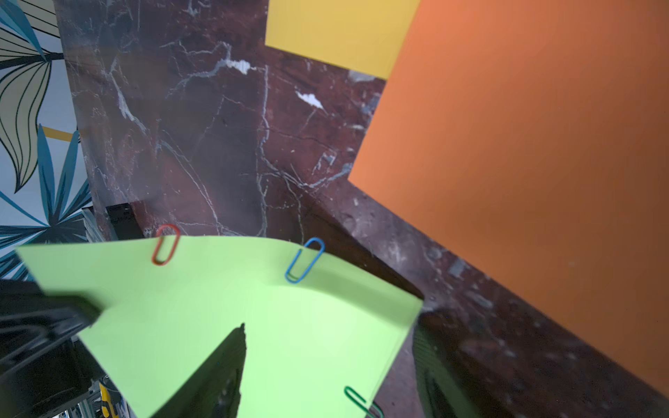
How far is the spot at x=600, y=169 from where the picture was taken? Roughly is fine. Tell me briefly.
Maybe 0.06m.
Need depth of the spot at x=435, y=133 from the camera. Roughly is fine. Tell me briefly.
Roughly 0.08m from the viewpoint.
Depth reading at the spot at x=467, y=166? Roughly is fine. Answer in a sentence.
The spot at x=467, y=166 sits about 0.07m away.
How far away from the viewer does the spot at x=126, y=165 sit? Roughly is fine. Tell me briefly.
Somewhere near 0.27m.
